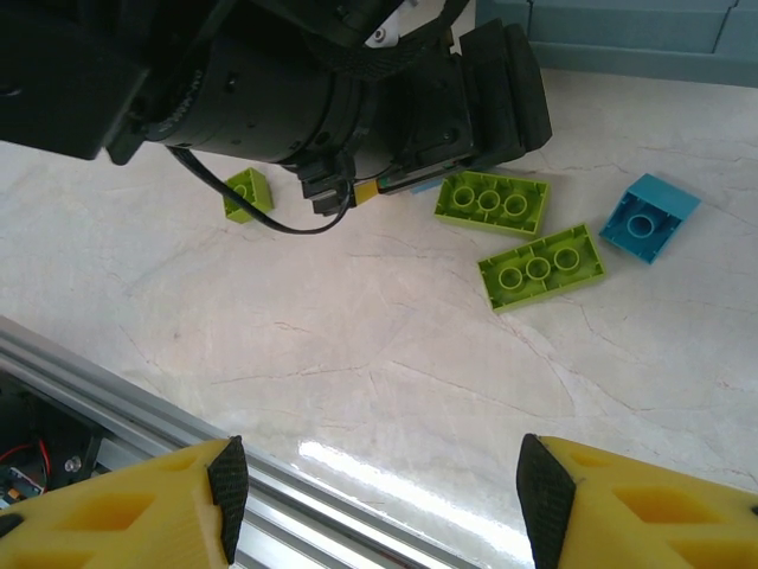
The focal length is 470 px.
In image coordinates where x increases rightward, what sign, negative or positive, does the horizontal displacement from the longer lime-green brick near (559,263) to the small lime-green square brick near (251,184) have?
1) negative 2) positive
1)

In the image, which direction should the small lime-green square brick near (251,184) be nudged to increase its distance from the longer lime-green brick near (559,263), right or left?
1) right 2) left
2)

